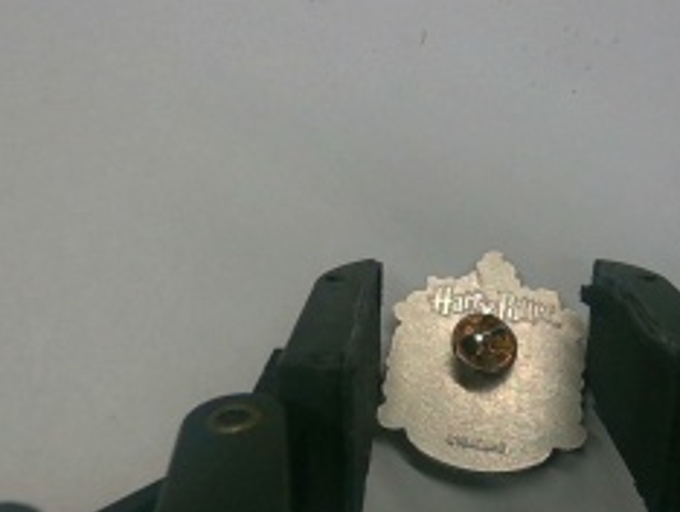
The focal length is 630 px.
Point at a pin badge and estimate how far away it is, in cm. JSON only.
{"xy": [483, 385], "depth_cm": 9.0}
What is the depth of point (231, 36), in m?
0.152
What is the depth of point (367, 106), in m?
0.140
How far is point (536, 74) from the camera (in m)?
0.143
